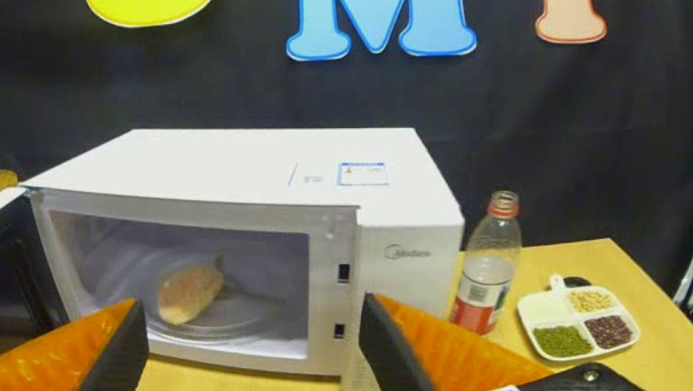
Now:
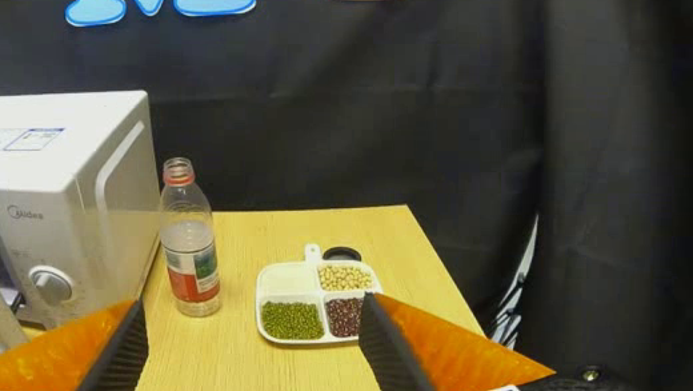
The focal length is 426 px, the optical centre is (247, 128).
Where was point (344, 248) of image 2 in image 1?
[575, 278]
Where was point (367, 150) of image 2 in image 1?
[570, 189]
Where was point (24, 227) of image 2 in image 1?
[402, 267]
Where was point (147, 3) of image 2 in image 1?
[372, 40]
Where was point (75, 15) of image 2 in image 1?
[297, 48]
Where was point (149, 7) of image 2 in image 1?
[375, 44]
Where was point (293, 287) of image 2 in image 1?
[551, 312]
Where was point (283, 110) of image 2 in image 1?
[503, 150]
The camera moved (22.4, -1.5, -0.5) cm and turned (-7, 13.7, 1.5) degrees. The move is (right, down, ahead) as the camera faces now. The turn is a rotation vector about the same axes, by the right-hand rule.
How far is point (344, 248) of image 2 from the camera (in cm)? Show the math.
Same point in image 1: (575, 278)
Lens distortion: too large to triangulate
Estimated depth ≈ 57.4 cm
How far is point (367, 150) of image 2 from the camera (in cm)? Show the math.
Same point in image 1: (570, 189)
Lens distortion: too large to triangulate
Estimated depth ≈ 78.4 cm
